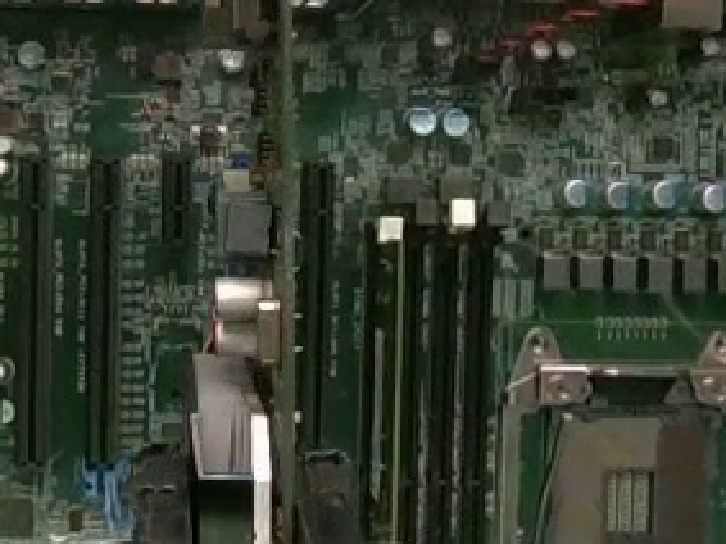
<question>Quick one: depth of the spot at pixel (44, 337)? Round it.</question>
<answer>around 28 centimetres</answer>
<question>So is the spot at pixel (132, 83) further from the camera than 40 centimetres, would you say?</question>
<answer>no</answer>
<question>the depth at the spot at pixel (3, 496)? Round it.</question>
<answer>around 29 centimetres</answer>
